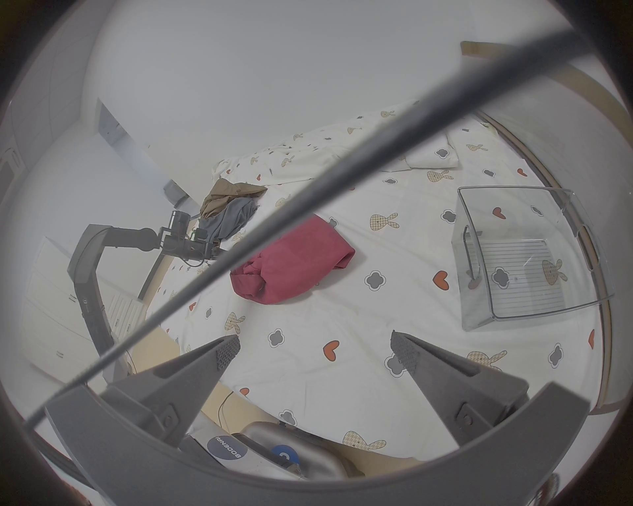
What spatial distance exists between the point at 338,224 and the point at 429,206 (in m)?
0.270

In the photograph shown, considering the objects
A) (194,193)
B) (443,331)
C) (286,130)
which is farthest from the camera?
(194,193)

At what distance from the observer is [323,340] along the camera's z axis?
346mm

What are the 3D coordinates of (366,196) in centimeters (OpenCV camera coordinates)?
(16.4, -18.4, 52.9)

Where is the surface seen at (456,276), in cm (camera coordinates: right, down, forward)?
(29.2, 4.9, 29.4)

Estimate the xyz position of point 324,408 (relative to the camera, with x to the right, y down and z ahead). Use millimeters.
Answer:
(16, 304, 264)

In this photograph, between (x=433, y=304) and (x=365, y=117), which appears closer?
(x=433, y=304)

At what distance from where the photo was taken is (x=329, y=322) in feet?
1.195

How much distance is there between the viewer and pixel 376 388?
0.252m

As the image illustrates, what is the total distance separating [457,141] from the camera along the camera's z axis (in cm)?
49.2

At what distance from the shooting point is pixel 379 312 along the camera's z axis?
0.330 metres

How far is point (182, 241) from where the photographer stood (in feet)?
1.282

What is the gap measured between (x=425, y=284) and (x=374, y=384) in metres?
0.222

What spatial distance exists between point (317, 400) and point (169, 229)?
0.538 meters

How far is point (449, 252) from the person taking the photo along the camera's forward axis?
1.072 feet

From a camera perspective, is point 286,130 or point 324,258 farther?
point 286,130

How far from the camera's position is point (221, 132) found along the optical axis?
113.6 cm

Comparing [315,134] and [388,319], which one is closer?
[388,319]

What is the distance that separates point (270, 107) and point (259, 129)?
7.98 inches

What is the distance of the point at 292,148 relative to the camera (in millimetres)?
928

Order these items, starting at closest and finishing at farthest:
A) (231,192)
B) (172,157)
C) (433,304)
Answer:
1. (433,304)
2. (231,192)
3. (172,157)

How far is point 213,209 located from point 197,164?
1324 mm

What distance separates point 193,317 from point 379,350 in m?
0.691
